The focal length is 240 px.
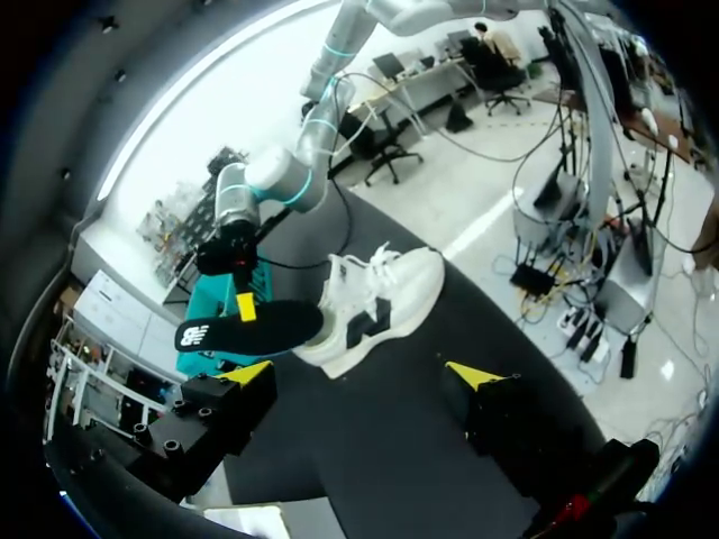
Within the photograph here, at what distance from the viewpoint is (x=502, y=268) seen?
3.321ft

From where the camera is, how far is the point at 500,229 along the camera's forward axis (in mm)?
1246

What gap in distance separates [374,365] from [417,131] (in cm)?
328.1

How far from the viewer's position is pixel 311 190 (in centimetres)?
47.7

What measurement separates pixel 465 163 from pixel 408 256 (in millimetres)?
1944

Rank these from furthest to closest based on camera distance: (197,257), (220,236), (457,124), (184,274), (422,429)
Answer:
(184,274)
(457,124)
(220,236)
(197,257)
(422,429)

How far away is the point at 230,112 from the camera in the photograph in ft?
7.062

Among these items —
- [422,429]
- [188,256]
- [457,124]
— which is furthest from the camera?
[188,256]

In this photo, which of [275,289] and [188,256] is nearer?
[275,289]

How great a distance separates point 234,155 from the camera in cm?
216.6

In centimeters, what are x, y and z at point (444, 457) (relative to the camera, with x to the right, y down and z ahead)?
(10.8, 23.6, 22.7)

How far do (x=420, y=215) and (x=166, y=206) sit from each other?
128.23 inches

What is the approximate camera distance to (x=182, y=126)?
1.947 metres

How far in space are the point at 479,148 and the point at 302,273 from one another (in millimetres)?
2146

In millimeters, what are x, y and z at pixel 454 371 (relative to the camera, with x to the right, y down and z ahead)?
(41, 42, 93)

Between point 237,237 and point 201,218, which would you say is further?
point 201,218

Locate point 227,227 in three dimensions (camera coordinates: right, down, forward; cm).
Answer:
(-24.0, -8.7, 37.4)

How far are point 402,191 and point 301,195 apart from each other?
70.00 inches

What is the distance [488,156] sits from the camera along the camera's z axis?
1715 mm

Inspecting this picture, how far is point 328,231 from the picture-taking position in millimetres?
716

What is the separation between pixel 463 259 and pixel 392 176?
56.16 inches

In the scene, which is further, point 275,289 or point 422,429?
point 275,289

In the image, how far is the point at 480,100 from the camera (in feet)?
8.307
